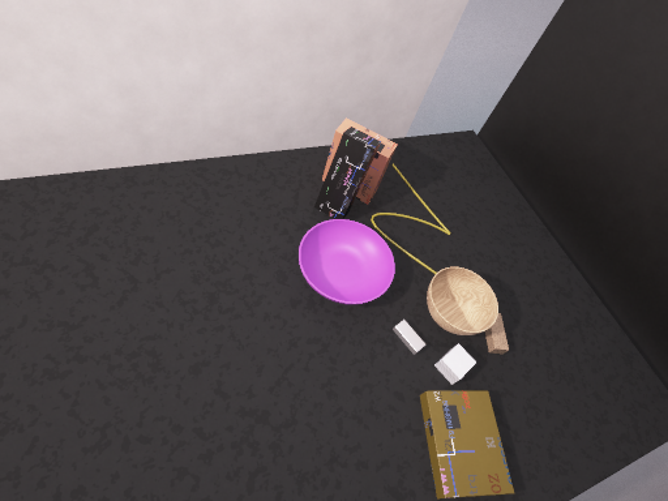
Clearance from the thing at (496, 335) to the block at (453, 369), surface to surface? 5.1 centimeters
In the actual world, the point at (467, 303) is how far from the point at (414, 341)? 12.7 centimeters
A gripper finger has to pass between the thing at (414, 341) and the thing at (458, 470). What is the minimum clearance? 6.0 centimeters
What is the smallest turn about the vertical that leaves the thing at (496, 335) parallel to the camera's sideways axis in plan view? 89°
